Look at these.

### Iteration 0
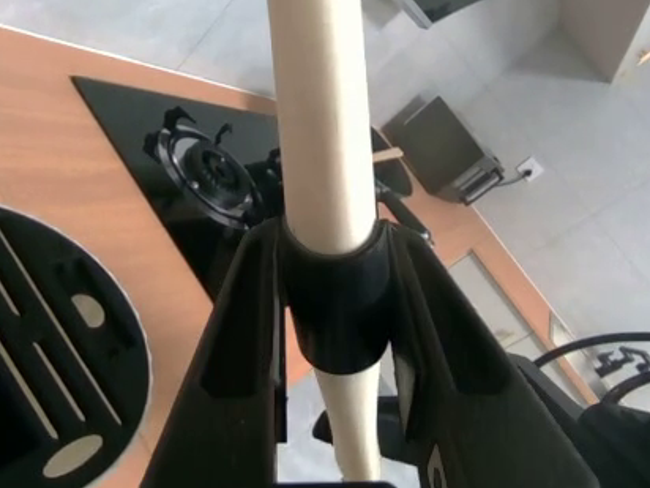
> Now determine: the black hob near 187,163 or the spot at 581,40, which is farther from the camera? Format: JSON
{"estimate": "spot at 581,40"}
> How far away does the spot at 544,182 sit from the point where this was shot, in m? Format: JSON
{"estimate_m": 1.93}
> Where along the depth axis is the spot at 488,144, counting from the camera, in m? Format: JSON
{"estimate_m": 2.00}
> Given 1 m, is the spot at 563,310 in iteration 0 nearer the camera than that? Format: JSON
{"estimate": false}
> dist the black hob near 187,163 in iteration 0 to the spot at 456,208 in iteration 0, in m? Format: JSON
{"estimate_m": 1.31}

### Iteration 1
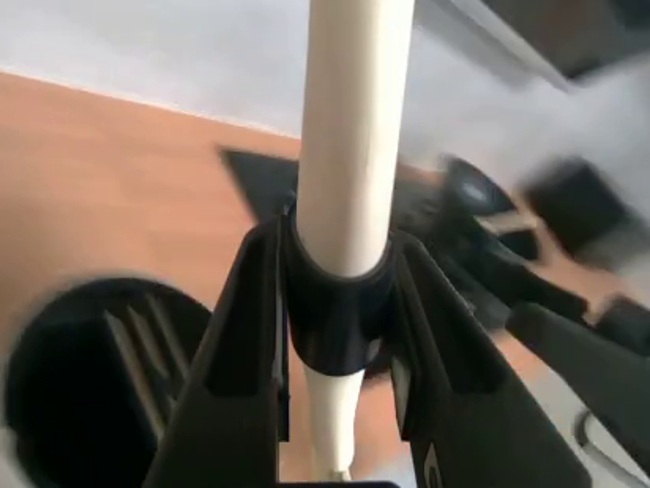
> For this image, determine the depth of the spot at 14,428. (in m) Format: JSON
{"estimate_m": 0.20}

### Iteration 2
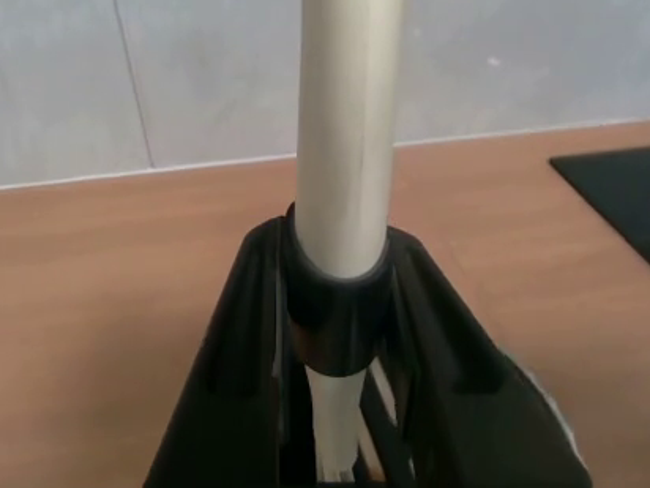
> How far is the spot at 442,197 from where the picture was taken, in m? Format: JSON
{"estimate_m": 0.64}
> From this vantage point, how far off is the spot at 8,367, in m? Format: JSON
{"estimate_m": 0.42}
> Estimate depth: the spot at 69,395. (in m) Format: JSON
{"estimate_m": 0.40}
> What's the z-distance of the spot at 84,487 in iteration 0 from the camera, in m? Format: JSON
{"estimate_m": 0.19}
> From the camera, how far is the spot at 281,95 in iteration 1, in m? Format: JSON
{"estimate_m": 0.76}
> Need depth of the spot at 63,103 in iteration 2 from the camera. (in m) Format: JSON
{"estimate_m": 0.59}
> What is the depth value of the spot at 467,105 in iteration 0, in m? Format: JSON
{"estimate_m": 2.01}
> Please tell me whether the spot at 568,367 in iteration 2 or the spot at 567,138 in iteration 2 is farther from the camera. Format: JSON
{"estimate": "spot at 567,138 in iteration 2"}
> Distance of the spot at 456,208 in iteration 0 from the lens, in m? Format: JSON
{"estimate_m": 1.84}
